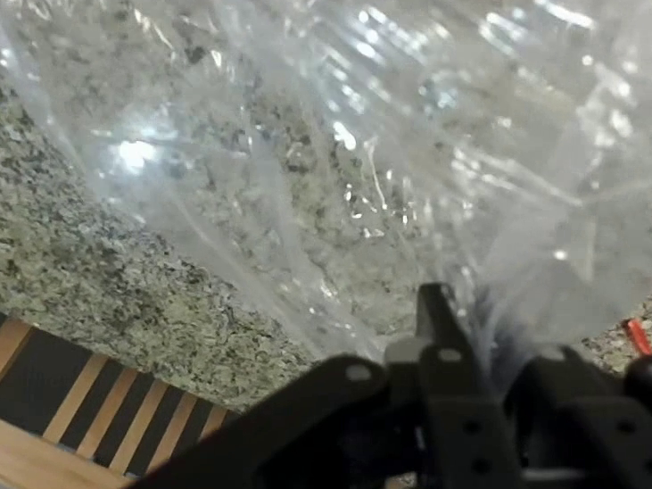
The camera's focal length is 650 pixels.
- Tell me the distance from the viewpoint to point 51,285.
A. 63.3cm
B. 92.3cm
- A. 63.3cm
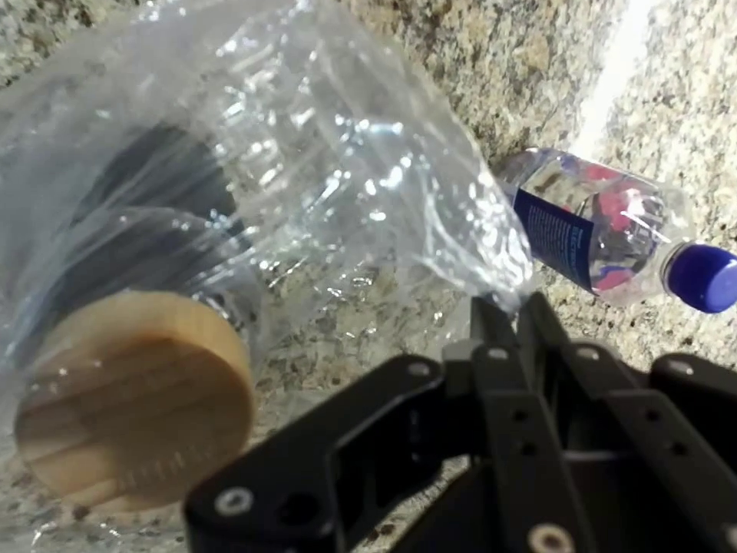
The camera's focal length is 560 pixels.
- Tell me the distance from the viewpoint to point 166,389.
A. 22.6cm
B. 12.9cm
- B. 12.9cm
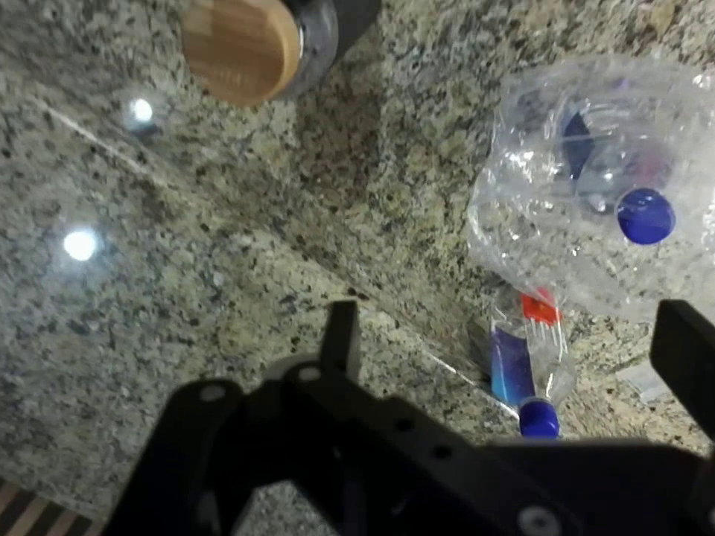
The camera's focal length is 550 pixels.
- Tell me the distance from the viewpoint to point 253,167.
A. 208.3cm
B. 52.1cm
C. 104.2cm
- B. 52.1cm
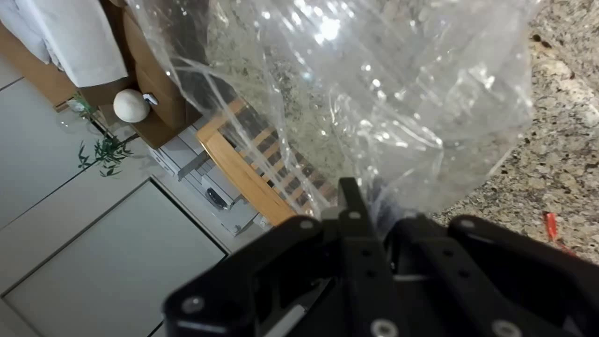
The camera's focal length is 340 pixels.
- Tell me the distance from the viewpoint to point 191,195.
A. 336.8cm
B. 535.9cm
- A. 336.8cm
